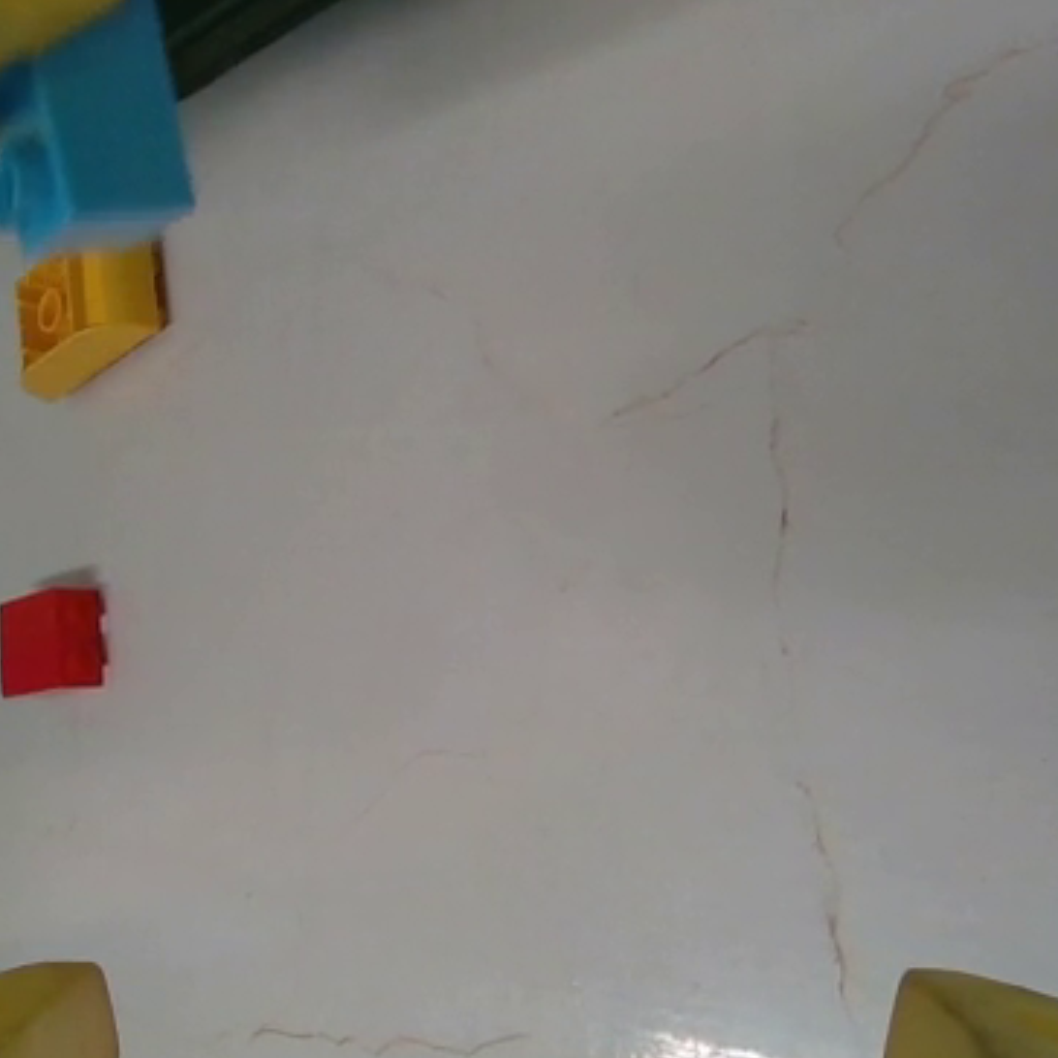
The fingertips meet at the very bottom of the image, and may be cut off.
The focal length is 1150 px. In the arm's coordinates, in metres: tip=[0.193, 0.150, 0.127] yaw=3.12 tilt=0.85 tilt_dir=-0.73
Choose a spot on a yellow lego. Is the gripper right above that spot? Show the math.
Yellow lego: pixel (88, 306)
Spot straight below the gripper: (980, 853)
Gap right in the image ~ -0.246 m
Gap up in the image ~ 0.135 m
Image right, in the arm's axes = (cos(yaw), sin(yaw)) = (cos(3.12), sin(3.12)) = (-1.000, 0.022)
Image up, in the arm's axes = (-sin(yaw), cos(yaw)) = (-0.022, -1.000)
Move = gap right * image right + gap up * image up = -0.246 * (-1.000, 0.022) + 0.135 * (-0.022, -1.000) = (0.243, -0.140) m
New position = tip + move = (0.193, 0.150) + (0.243, -0.140) = (0.436, 0.010) m
Length of the move = sqrt(0.243**2 + (-0.140)**2) = 0.280 m
Lined up (within 0.02 m)? 0.280 >= 0.02, so no
